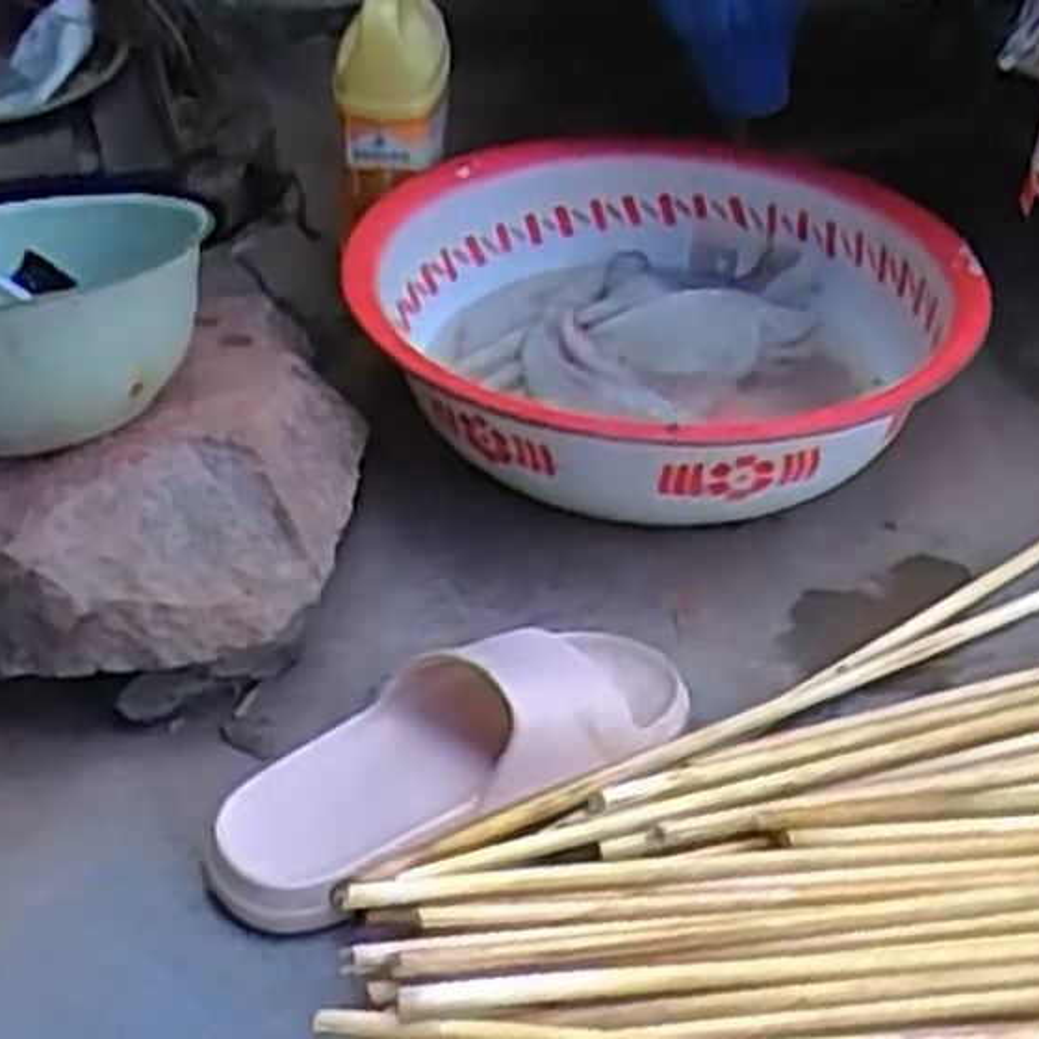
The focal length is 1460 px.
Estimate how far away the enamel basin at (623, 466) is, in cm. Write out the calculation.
Edge pixels: (338, 280), (992, 319)
True size across the line of sight ≈ 42.9 cm
Apparent size = √((992 − 338)² + (319 − 280)²) = 655 px
Depth = focal length × true size ÷ apparent size = 1460 × 42.9 ÷ 655 = 95.6 cm
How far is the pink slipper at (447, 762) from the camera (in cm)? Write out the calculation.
Edge pixels: (210, 889), (651, 646)
True size across the line of sight ≈ 24.3 cm
Apparent size = √((651 − 210)² + (889 − 646)²) = 504 px
Depth = focal length × true size ÷ apparent size = 1460 × 24.3 ÷ 504 = 70.4 cm
